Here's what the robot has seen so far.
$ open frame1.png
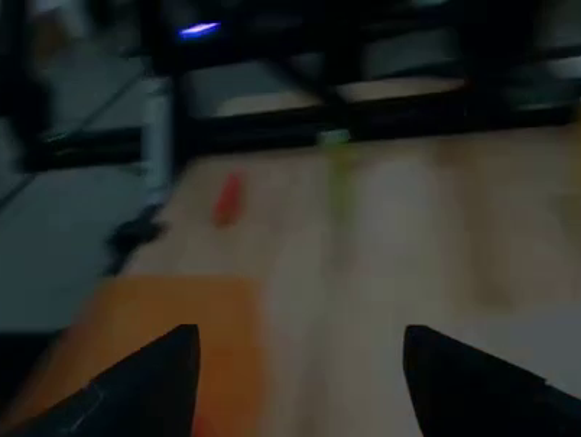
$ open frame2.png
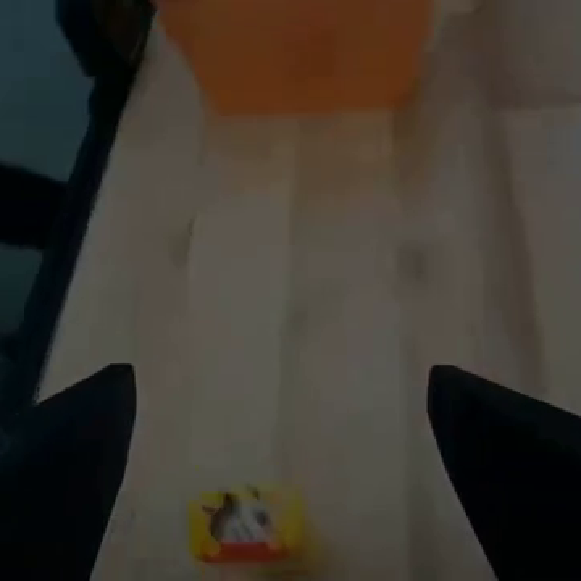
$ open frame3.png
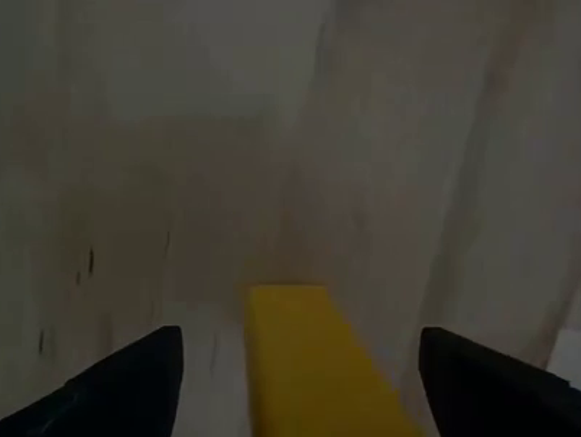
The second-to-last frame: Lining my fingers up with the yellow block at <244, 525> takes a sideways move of 0.8 centimetres left.
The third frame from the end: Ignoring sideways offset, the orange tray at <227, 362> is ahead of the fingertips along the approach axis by 19.5 centimetres.
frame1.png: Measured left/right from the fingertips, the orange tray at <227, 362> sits 3.4 centimetres left.
